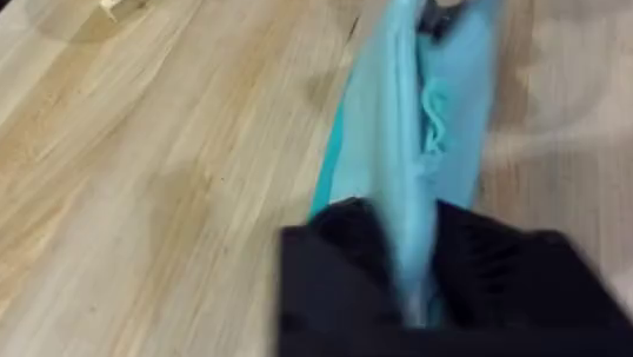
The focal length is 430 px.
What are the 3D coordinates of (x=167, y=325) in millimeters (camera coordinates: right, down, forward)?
(-83, 82, 236)

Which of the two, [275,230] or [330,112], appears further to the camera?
[330,112]

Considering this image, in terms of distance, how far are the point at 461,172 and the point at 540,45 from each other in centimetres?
18.8

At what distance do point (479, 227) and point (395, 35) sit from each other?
0.096m

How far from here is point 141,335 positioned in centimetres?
23.4

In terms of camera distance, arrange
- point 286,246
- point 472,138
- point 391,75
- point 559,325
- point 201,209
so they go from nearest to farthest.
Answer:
point 559,325, point 286,246, point 391,75, point 472,138, point 201,209

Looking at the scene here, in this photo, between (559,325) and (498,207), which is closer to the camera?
(559,325)

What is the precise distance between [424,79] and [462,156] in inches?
1.80

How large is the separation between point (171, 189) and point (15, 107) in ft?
0.501

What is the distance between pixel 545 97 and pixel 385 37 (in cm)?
16.8

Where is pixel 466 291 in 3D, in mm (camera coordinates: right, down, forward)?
(50, 38, 146)

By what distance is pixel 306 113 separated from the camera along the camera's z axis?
30.9cm

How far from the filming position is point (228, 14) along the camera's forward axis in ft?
1.192

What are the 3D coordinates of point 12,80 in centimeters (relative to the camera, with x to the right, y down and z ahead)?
(-24.5, -7.9, 33.2)

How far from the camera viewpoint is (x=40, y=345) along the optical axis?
0.231m

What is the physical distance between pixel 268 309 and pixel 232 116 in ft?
0.466

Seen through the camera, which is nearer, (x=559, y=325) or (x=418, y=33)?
(x=559, y=325)

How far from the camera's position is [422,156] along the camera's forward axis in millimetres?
178

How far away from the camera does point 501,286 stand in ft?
0.471

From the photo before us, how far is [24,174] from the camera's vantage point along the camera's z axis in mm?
287

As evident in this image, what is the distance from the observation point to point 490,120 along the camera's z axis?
302 mm

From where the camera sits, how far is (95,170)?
28.8cm

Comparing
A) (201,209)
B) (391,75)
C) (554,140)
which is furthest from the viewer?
(554,140)
